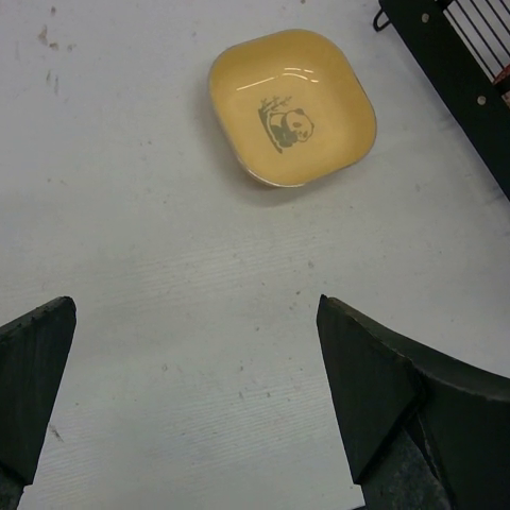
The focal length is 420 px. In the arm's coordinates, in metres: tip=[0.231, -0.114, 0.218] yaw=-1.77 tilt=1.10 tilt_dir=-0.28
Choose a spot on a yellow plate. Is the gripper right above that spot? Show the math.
Yellow plate: pixel (294, 111)
Going straight down, the gripper lands at: (164, 348)
Gap right in the picture ≈ 0.119 m
Gap up in the picture ≈ 0.227 m
Picture right, in the arm's axes = (cos(yaw), sin(yaw)) = (cos(-1.77), sin(-1.77)) = (-0.198, -0.980)
Picture up, in the arm's axes = (-sin(yaw), cos(yaw)) = (0.980, -0.198)
Move = gap right × picture right + gap up × picture up = 0.119 × (-0.198, -0.980) + 0.227 × (0.980, -0.198) = (0.199, -0.162) m
Goal = tip + move = (0.231, -0.114) + (0.199, -0.162) = (0.430, -0.276) m
Distance to move = √(0.199² + (-0.162)²) = 0.257 m
Lined up (within 0.02 m)? 0.257 ≥ 0.02, so no
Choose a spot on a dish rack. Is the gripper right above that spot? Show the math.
Dish rack: pixel (486, 87)
Going straight down, the gripper lands at: (164, 348)
Gap right in the picture ≈ 0.278 m
Gap up in the picture ≈ 0.226 m
Picture right, in the arm's axes = (cos(yaw), sin(yaw)) = (cos(-1.77), sin(-1.77)) = (-0.198, -0.980)
Picture up, in the arm's axes = (-sin(yaw), cos(yaw)) = (0.980, -0.198)
Move = gap right × picture right + gap up × picture up = 0.278 × (-0.198, -0.980) + 0.226 × (0.980, -0.198) = (0.166, -0.317) m
Goal = tip + move = (0.231, -0.114) + (0.166, -0.317) = (0.397, -0.431) m
Distance to move = √(0.166² + (-0.317)²) = 0.358 m
Lined up (within 0.02 m)? 0.358 ≥ 0.02, so no
